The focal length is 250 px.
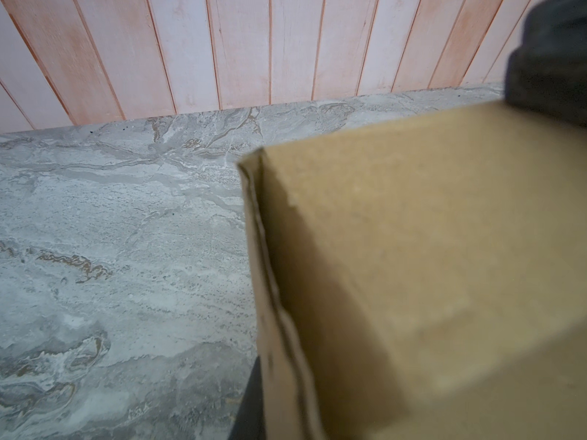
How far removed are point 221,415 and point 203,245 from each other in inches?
4.85

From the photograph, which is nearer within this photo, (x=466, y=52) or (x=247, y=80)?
(x=247, y=80)

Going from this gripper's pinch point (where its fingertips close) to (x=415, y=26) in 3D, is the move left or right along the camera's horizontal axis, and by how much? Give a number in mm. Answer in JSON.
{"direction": "right", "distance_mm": 183}

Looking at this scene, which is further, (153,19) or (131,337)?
(153,19)

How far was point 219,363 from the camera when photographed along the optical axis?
165mm

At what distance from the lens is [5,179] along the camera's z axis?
247mm

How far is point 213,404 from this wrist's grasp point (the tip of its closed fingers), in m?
0.092

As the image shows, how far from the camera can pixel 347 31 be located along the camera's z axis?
0.359m

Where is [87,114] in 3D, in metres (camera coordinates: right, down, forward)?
(-0.284, -0.136, 0.319)

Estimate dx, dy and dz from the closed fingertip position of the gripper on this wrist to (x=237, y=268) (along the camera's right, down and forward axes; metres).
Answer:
(-0.041, -0.014, 0.117)

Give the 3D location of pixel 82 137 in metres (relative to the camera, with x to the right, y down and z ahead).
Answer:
(-0.273, -0.100, 0.299)

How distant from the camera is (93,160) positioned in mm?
276

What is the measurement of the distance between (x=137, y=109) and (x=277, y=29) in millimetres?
216

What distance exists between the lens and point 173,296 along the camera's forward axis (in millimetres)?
189

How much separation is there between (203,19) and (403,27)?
0.280 meters

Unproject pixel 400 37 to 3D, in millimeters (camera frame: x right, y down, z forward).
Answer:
(155, -251, 387)

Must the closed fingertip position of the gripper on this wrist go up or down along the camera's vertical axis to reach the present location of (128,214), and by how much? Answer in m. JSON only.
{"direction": "up", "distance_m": 0.059}

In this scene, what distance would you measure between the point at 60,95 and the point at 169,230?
0.250 m

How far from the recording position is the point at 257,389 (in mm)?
72

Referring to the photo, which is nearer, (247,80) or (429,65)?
(247,80)

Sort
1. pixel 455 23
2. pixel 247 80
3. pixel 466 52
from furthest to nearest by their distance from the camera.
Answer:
1. pixel 466 52
2. pixel 455 23
3. pixel 247 80

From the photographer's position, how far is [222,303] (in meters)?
0.190

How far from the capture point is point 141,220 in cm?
23.0

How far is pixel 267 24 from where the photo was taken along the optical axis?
32.1 cm

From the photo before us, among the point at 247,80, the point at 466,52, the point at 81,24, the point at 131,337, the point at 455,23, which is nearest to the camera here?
the point at 131,337

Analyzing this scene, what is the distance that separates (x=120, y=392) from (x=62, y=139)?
0.310 m

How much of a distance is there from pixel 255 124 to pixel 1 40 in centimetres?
28.7
